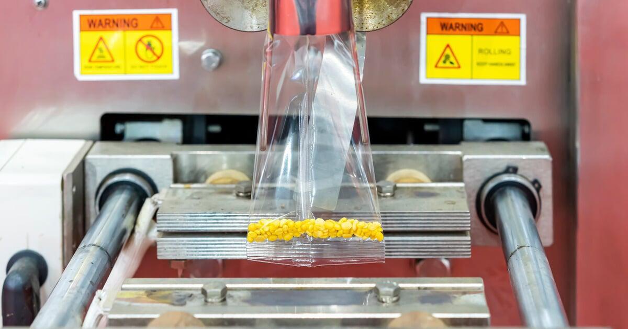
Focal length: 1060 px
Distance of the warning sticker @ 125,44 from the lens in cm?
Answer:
91.6 cm.
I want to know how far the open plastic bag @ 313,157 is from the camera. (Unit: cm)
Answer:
77.3 cm.
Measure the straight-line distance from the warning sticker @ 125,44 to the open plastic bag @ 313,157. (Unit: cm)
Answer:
23.7 cm.
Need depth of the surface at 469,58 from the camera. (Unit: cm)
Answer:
91.2 cm.
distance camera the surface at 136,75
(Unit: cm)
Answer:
92.0 cm.
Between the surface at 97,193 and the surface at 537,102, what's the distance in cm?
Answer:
38.4 cm.
